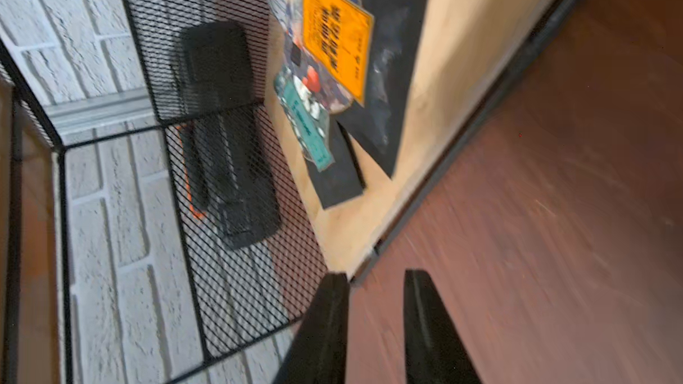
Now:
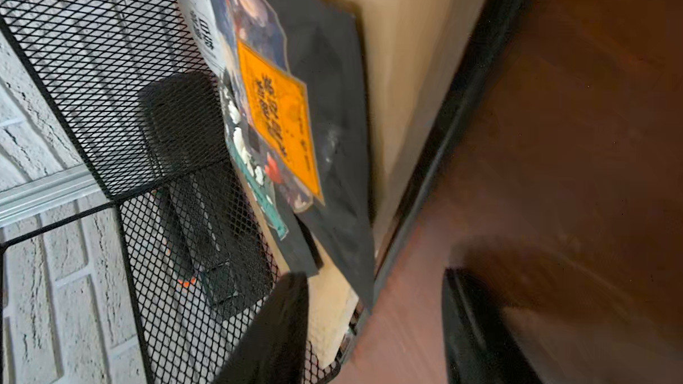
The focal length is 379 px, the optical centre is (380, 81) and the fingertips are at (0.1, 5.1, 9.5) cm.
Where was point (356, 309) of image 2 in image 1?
[385, 231]
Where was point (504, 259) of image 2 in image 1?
[537, 176]
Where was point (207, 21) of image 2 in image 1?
out of view
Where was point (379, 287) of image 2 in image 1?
[411, 211]
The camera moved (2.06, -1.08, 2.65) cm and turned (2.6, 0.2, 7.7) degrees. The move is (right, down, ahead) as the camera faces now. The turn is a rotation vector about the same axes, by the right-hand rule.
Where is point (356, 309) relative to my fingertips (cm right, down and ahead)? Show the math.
In image 1: (385, 231)
Lens distortion: small
Without the rotation = (385, 231) rotated by (-2.6, -0.2, -7.7) degrees = (405, 249)
Shift in y = 249 - 309 = -60 px
Pixels from centre = 249 - 81 = 168 px
Depth = (focal length × move down - pixels from centre × move ahead) / shift = (379 × (-1.08) - 168 × 2.65) / (-60) = (-409.32 - 445.2) / (-60) = -854.52 / (-60) = 14.2 cm
Right of the camera ≈ -0.9 cm
Down from the camera ≈ 8.0 cm
Offset = (right, down, depth) - fingertips = (-0.9, 8.0, 14.2) - (0.1, 5.1, 9.5) = (-1.0, 2.9, 4.7) cm
Is that point where the fingertips would close? no
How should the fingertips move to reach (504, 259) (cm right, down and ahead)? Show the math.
In image 1: (537, 176)
Lens distortion: small
Without the rotation = (537, 176) rotated by (-2.6, -0.2, -7.7) degrees = (550, 172)
Shift in y = 172 - 259 = -87 px
Pixels from centre = 172 - 81 = 91 px
Depth = (focal length × move down - pixels from centre × move ahead) / shift = (379 × (-1.08) - 91 × 2.65) / (-87) = (-409.32 - 241.15) / (-87) = -650.47 / (-87) = 7.5 cm
Right of the camera ≈ 2.5 cm
Down from the camera ≈ 3.3 cm
Offset = (right, down, depth) - fingertips = (2.5, 3.3, 7.5) - (0.1, 5.1, 9.5) = (2.4, -1.8, -2.0) cm
Is that point where the fingertips would close? no
